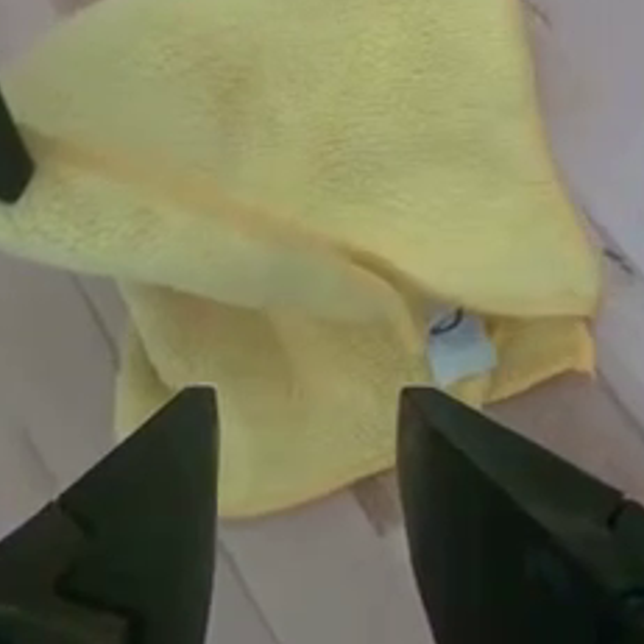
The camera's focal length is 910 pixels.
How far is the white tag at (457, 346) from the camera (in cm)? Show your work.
Actual size ≈ 2.0 cm
Opposite edges: (444, 310), (468, 375)
Size in pixels = √((468 − 444)² + (375 − 310)²) = 69 px
Distance from the camera = focal length × actual size ÷ size in pixels = 910 × 2.0 ÷ 69 = 26.4 cm
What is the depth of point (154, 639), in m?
0.07
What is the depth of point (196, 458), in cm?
8.6
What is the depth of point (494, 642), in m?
0.08
